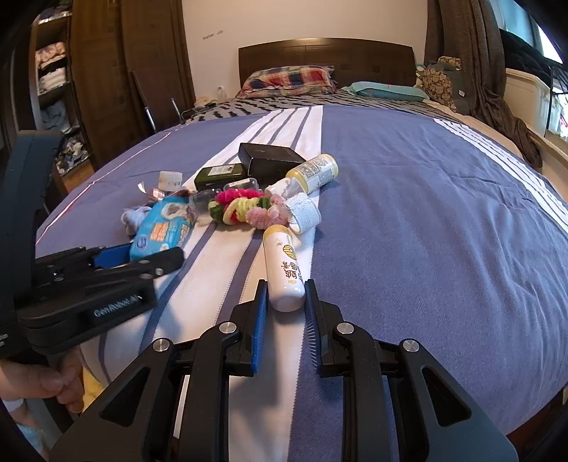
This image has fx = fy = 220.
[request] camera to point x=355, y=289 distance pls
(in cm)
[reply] 12.8 centimeters
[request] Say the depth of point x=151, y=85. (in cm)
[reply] 116.4 centimeters
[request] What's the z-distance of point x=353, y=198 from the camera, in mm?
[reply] 207 millimeters
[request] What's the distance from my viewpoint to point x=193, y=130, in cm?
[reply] 65.8 centimeters
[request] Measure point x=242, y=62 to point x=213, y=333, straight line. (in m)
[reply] 2.048 meters
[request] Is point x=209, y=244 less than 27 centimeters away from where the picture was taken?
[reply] yes
